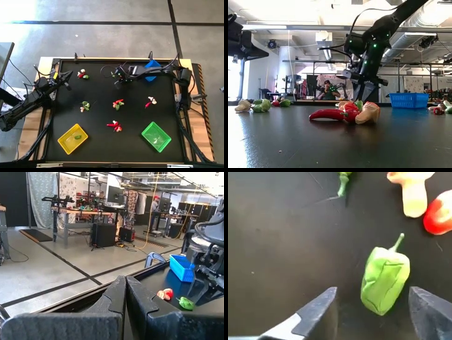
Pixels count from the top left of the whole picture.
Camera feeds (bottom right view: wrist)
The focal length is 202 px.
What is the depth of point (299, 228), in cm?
13.9
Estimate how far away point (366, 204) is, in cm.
13.7
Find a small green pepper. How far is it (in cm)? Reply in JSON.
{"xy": [385, 278], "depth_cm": 11.5}
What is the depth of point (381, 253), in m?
0.12
